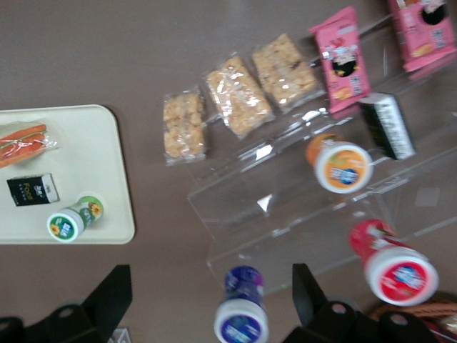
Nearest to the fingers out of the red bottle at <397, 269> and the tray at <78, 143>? the red bottle
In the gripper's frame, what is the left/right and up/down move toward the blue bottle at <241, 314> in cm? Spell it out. right: two centimetres, then down: eleven centimetres
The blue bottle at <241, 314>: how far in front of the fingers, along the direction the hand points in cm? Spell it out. twelve centimetres
